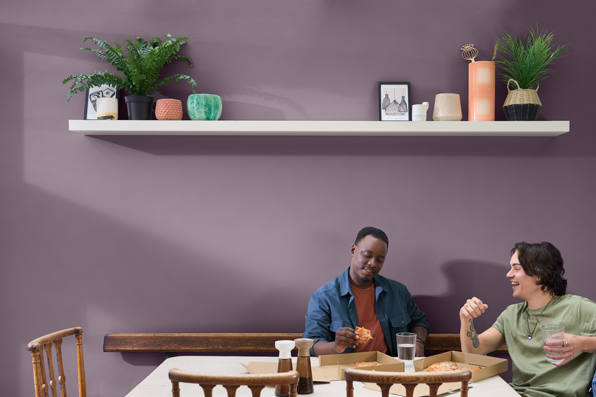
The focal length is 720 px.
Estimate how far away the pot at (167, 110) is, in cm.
340.0
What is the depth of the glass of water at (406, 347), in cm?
294.0
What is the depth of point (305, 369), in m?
2.356
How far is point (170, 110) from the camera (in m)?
3.346
